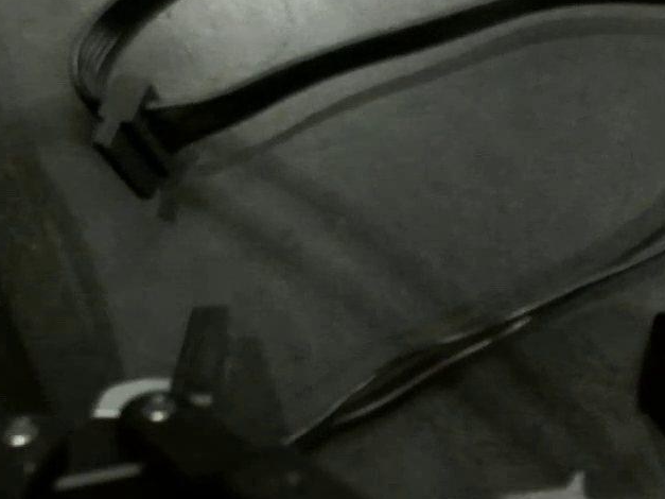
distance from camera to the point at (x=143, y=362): 0.183 m.
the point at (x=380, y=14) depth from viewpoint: 0.176 m.
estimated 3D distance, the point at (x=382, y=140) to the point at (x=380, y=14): 0.028 m.
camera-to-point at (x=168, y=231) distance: 0.182 m.
